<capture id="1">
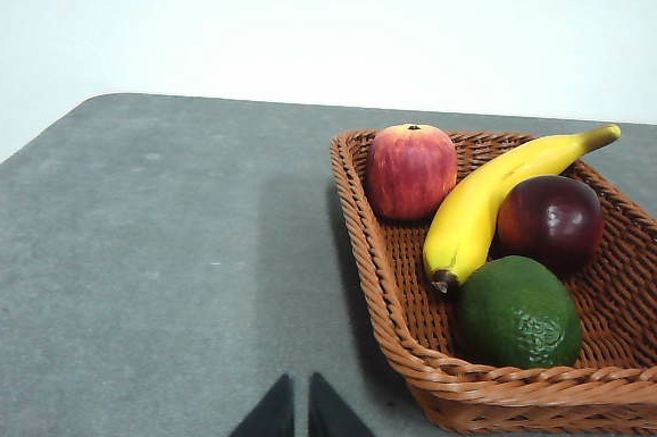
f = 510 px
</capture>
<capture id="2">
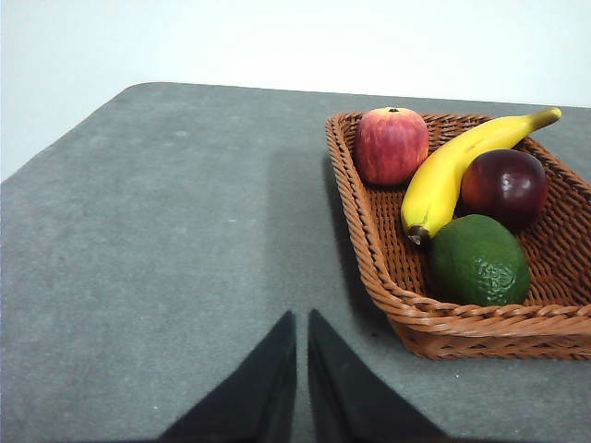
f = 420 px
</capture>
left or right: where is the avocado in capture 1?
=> right
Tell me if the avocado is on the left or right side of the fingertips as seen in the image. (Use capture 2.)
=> right
